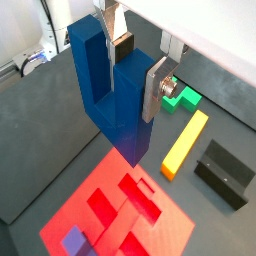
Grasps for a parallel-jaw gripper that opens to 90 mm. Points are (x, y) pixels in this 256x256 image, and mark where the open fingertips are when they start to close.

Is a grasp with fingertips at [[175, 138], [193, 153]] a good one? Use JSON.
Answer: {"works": true}

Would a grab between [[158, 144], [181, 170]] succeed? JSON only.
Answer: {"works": false, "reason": "off_balance"}

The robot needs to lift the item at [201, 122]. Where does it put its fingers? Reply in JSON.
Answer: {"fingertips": [[175, 138], [193, 153]]}

